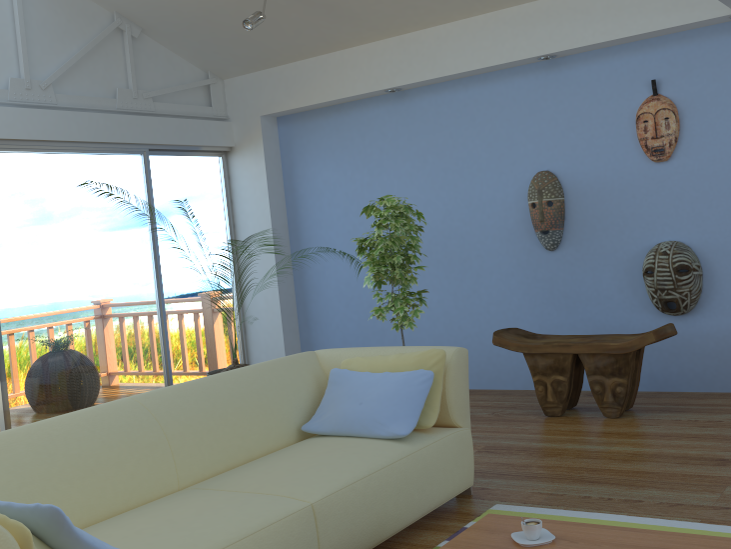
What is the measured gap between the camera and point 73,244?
5.94m

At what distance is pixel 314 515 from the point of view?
2.91 meters

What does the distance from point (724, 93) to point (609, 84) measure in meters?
0.71

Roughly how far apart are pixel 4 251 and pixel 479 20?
3.39 m

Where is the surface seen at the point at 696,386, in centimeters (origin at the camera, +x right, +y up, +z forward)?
(204, -69, 546)

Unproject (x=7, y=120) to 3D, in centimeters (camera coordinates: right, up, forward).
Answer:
(-223, 96, 550)

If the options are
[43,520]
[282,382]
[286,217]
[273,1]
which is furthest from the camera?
[286,217]

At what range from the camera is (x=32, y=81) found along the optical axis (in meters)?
5.71

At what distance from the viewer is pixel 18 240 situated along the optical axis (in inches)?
221

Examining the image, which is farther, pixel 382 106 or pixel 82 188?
pixel 382 106

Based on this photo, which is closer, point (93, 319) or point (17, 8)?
point (17, 8)

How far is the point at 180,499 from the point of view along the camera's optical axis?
10.00 ft

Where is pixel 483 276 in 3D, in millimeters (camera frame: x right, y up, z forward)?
(832, -13, 6218)

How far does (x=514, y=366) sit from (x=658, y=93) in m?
2.06

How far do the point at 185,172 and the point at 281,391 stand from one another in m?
3.46

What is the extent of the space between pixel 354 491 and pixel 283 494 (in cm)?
25

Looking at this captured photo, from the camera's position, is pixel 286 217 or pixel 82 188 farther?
pixel 286 217

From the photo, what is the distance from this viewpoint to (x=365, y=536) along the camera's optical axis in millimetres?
3107

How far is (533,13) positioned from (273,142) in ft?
8.00

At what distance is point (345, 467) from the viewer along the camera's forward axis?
321 centimetres

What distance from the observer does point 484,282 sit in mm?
6216

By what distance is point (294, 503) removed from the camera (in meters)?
2.90

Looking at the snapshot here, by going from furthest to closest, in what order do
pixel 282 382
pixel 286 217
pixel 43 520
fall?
pixel 286 217
pixel 282 382
pixel 43 520
